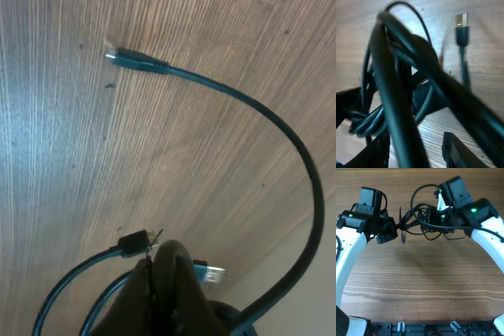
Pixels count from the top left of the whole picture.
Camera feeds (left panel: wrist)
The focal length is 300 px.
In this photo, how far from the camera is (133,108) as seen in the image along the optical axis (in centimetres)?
26.2

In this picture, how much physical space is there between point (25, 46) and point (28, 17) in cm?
2.0

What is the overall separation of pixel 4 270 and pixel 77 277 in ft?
0.377

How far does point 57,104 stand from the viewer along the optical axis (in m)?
0.240

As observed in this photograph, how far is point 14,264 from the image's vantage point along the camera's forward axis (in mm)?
406

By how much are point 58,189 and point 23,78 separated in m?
0.132

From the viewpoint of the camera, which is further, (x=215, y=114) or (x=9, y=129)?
(x=215, y=114)

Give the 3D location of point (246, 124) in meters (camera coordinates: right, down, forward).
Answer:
(0.080, -0.045, 0.314)

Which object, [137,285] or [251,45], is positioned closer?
[137,285]

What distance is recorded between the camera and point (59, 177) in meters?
0.303

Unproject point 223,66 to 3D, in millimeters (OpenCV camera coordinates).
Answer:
(47, -85, 255)

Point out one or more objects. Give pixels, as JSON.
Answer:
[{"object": "silver USB plug", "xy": [210, 274]}]

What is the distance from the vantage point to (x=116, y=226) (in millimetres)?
396

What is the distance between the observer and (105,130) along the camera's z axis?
27.3 centimetres

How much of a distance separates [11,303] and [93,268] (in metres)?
0.159

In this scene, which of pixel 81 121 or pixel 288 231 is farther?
pixel 288 231

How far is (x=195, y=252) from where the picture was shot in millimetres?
528

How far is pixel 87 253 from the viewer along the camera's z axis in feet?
1.419
